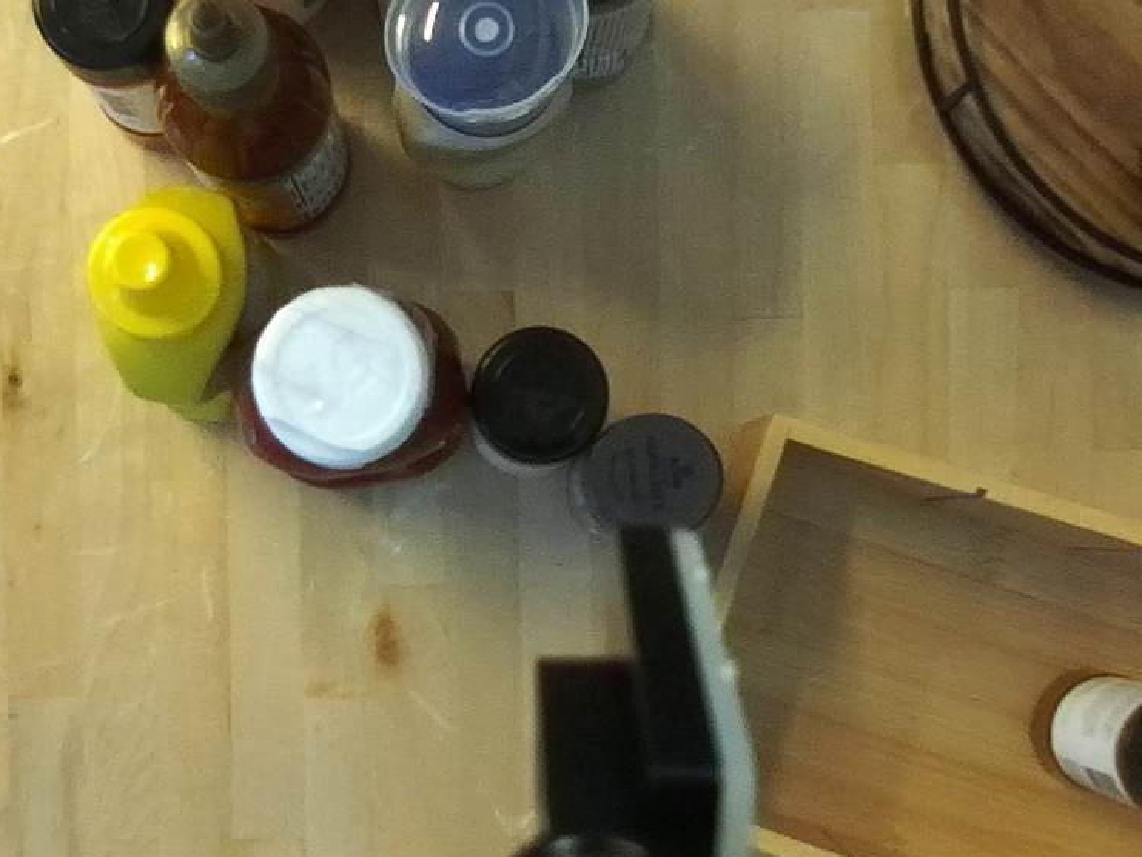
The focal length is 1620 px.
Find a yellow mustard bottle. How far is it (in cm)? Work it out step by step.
Location: (171, 247)
Endpoints: (92, 291), (240, 309)
Apparent span = √((240 − 92)² + (309 − 291)²) = 149 px
True span ≈ 4.4 cm
Depth = focal length × true span ÷ apparent span = 1620 × 4.4 ÷ 149 = 47.8 cm
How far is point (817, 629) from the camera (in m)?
0.621
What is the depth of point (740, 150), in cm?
62.7
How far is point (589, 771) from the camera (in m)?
0.137
